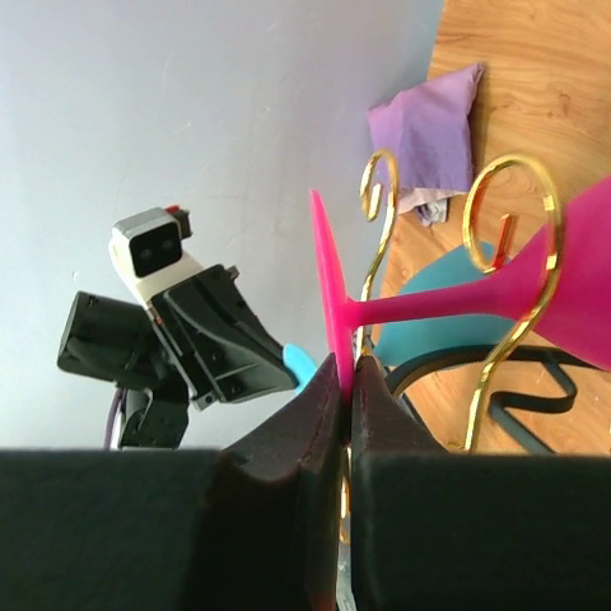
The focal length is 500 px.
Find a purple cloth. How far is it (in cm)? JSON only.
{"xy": [423, 126], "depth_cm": 62.5}
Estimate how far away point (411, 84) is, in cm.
76.8
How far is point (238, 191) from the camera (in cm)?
75.7
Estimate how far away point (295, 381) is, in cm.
33.9
